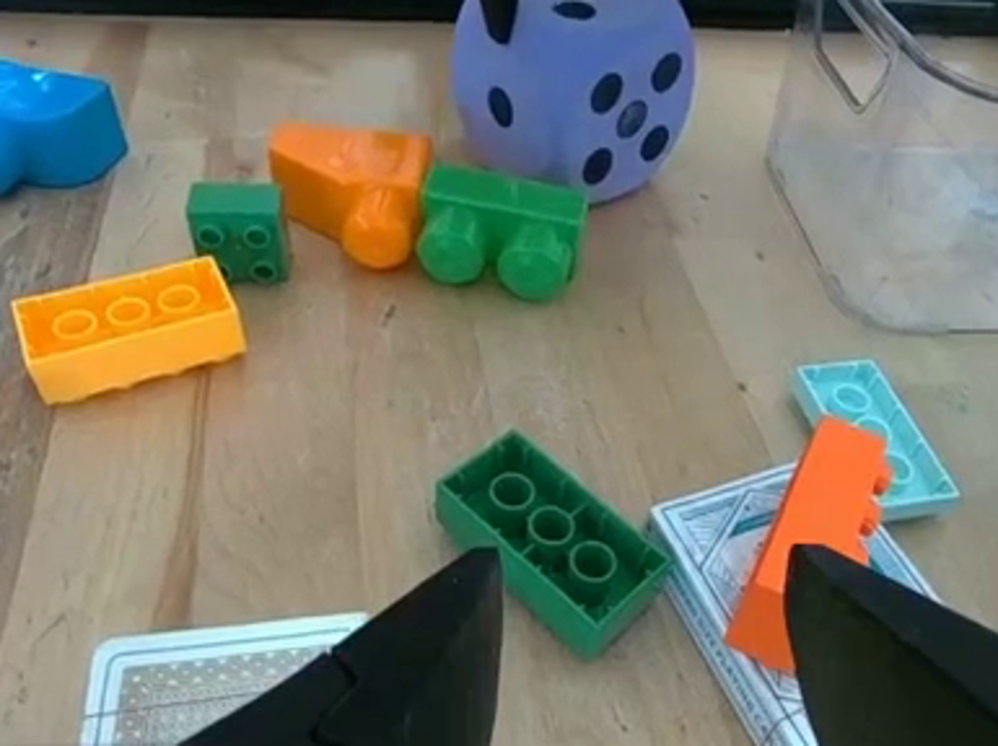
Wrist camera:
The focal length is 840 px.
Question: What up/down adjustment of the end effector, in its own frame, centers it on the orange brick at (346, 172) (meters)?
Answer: 0.037 meters up

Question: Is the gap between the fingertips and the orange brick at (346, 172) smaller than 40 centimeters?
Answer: yes

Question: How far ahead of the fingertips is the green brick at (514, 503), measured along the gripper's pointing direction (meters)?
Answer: 0.128 meters

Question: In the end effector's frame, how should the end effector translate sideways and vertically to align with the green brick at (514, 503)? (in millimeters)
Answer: 25 millimeters to the left, 50 millimeters down

